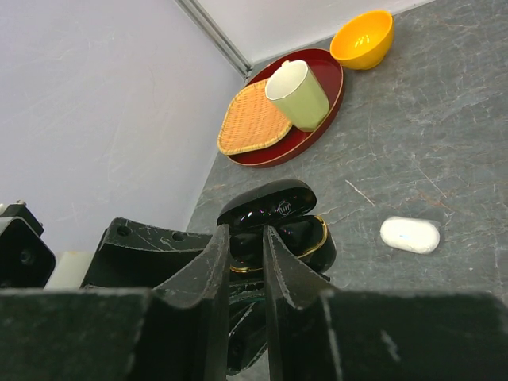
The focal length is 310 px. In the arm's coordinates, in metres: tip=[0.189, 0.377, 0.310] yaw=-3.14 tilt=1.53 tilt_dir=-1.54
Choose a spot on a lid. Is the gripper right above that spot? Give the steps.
Lid: pixel (279, 200)
Going straight down, the gripper lands at: (415, 339)
Gap right in the image ≈ 0.015 m (measured parallel to the ground, though from here the point appears left of the landing spot)
Gap up in the image ≈ 0.017 m
Image right, in the arm's axes = (cos(yaw), sin(yaw)) = (cos(-3.14), sin(-3.14)) = (-1.000, -0.002)
Image up, in the arm's axes = (-sin(yaw), cos(yaw)) = (0.002, -1.000)
Move = gap right * image right + gap up * image up = 0.015 * (-1.000, -0.002) + 0.017 * (0.002, -1.000) = (-0.015, -0.017) m
New position = tip + move = (0.189, 0.377) + (-0.015, -0.017) = (0.174, 0.360) m
Length of the move = sqrt((-0.015)^2 + (-0.017)^2) = 0.023 m
Lined up (within 0.02 m)? 0.023 >= 0.02, so no
